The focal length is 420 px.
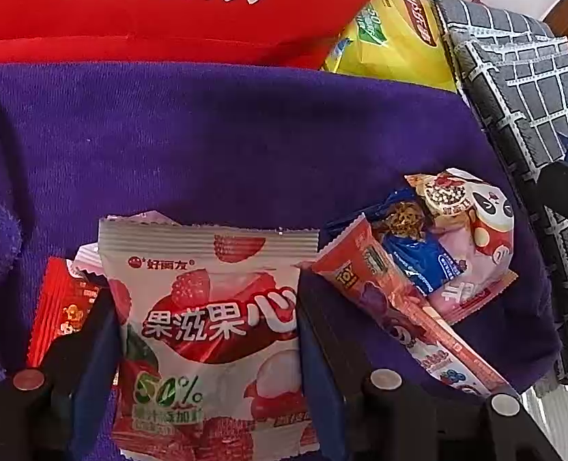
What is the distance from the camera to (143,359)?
0.330ft

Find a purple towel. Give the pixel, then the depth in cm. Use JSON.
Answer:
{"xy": [214, 142], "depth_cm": 21.8}

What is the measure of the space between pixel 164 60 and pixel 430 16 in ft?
0.804

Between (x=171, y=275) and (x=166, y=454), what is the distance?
0.051 metres

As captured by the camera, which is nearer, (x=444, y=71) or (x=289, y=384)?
(x=289, y=384)

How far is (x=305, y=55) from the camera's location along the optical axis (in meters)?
0.224

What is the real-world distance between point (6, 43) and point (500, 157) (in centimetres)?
32.9

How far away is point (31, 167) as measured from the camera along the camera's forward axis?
17.1cm

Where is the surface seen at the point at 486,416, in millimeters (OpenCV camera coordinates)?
(43, 38, 73)

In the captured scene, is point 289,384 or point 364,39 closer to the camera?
point 289,384

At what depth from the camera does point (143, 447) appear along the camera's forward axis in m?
0.100

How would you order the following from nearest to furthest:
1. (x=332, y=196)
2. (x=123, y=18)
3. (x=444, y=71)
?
(x=123, y=18) < (x=332, y=196) < (x=444, y=71)

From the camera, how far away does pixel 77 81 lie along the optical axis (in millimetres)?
172

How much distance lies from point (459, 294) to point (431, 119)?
12.9 centimetres

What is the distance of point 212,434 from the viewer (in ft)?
0.336

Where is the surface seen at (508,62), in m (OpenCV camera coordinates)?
(0.222, -0.150, 0.337)

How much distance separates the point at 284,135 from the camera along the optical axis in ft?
0.778

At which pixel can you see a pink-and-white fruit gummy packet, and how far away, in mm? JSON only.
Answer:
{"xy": [211, 333], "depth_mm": 105}

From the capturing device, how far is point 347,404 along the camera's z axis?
0.077 metres
